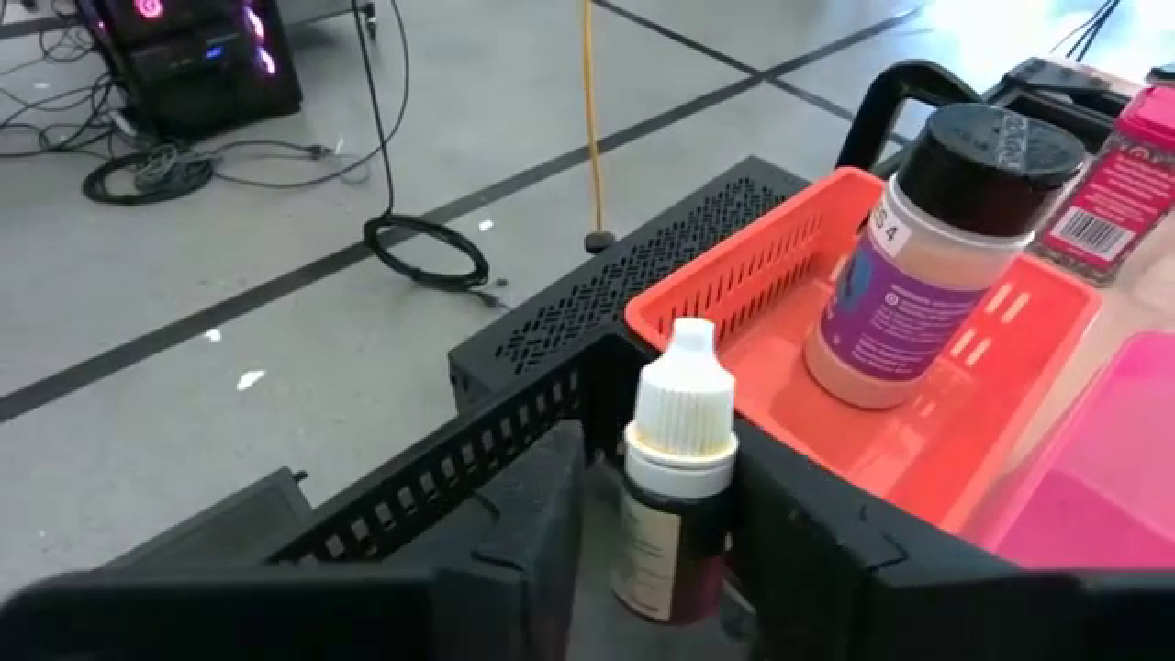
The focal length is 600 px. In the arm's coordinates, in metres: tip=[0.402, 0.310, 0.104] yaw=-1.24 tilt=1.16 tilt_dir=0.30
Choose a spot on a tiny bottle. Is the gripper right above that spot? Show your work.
Tiny bottle: at (671, 467)
Spot straight below the gripper: (647, 440)
Gap right in the picture ≈ 0.001 m
Gap up in the picture ≈ -0.015 m
Picture right, in the arm's axes = (cos(yaw), sin(yaw)) = (cos(-1.24), sin(-1.24)) = (0.325, -0.946)
Picture up, in the arm's axes = (-sin(yaw), cos(yaw)) = (0.946, 0.325)
Move = gap right * picture right + gap up * picture up = 0.001 * (0.325, -0.946) + (-0.015) * (0.946, 0.325) = (-0.014, -0.006) m
Goal = tip + move = (0.402, 0.310) + (-0.014, -0.006) = (0.388, 0.304) m
Length of the move = sqrt((-0.014)^2 + (-0.006)^2) = 0.015 m
Lined up (within 0.02 m)? 0.015 < 0.02, so yes
